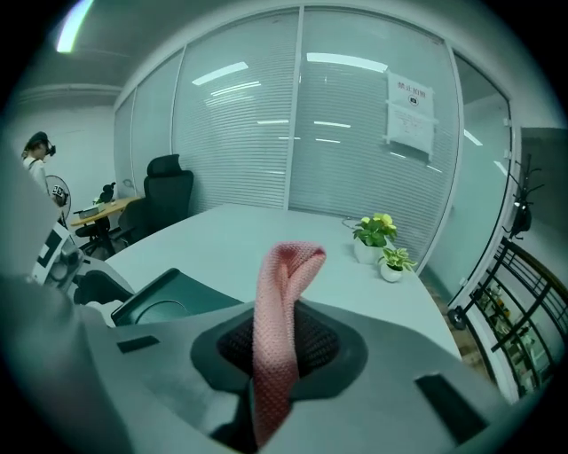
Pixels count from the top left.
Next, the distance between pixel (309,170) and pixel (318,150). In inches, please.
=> 4.9 in
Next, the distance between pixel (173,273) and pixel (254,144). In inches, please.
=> 31.7 in
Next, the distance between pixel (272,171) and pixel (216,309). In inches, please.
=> 30.5 in
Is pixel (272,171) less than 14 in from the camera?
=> no
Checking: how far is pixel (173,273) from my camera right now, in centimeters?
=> 18.5 cm
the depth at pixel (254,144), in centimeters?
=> 72.6 cm
